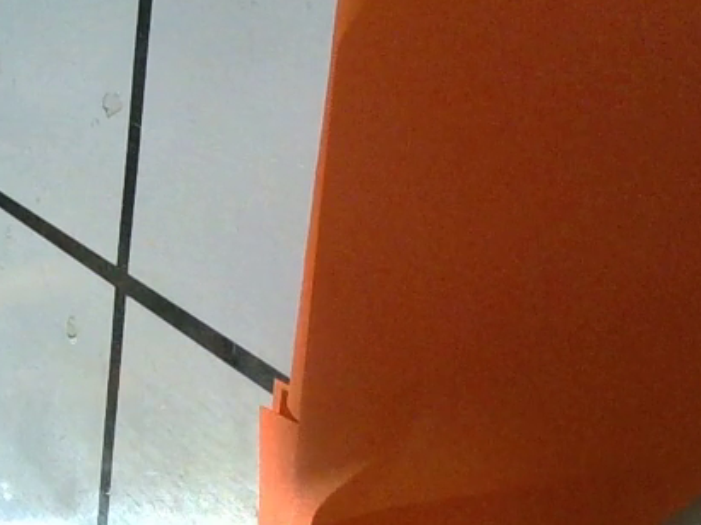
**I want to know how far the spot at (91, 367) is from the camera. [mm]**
132 mm

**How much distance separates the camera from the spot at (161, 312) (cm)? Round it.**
11 cm

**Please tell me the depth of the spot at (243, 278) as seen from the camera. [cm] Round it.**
10 cm

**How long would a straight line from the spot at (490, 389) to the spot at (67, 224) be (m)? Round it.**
0.10 m

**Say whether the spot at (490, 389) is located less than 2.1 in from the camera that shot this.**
Nope

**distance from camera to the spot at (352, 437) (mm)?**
79 mm

